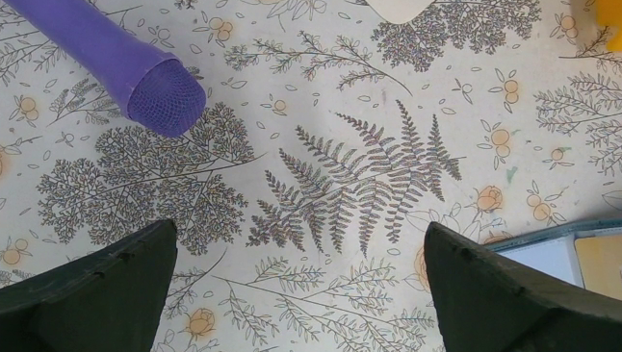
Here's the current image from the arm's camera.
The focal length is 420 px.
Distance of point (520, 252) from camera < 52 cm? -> Yes
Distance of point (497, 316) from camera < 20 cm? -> Yes
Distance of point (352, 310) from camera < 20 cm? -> No
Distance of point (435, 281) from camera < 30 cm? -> Yes
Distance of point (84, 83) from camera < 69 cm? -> Yes
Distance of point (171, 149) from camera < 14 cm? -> No
